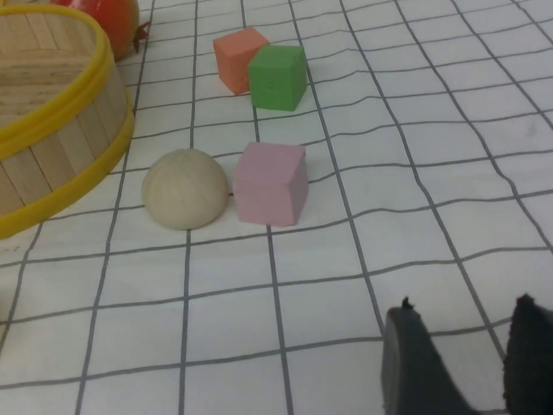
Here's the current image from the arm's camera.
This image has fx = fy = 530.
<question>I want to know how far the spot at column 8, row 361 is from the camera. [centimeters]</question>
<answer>Its depth is about 26.9 cm.</answer>
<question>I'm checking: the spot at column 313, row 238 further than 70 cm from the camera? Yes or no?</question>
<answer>no</answer>
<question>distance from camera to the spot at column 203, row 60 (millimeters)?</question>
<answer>Around 481 mm.</answer>
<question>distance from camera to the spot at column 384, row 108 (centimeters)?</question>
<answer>Depth: 39.1 cm.</answer>
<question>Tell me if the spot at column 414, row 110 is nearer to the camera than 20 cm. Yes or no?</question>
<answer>no</answer>
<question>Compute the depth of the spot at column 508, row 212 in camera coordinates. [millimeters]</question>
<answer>302 mm or so.</answer>
